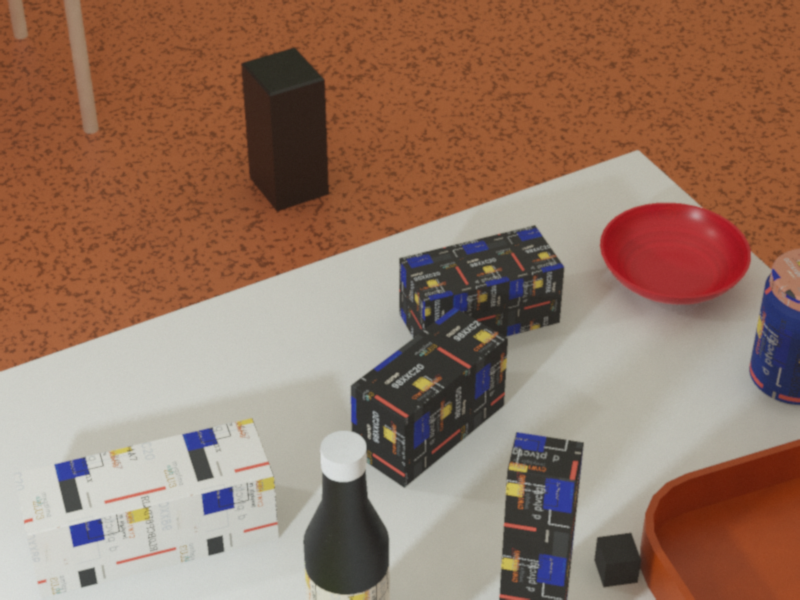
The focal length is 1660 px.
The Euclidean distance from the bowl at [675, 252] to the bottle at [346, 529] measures 60 cm.
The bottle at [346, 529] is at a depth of 112 cm.
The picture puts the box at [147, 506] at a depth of 126 cm.
